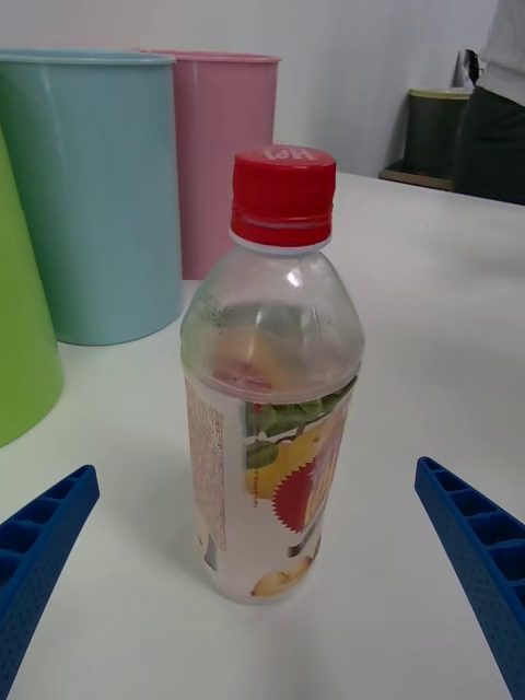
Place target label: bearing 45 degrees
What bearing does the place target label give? The label gives a bearing of 45 degrees.
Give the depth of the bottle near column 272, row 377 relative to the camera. 0.134 meters
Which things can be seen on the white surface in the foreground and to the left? Plastic bottle; green, light blue and pink containers
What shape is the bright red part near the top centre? A short cylinder
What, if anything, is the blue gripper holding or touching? Nothing
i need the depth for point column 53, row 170 0.303 meters
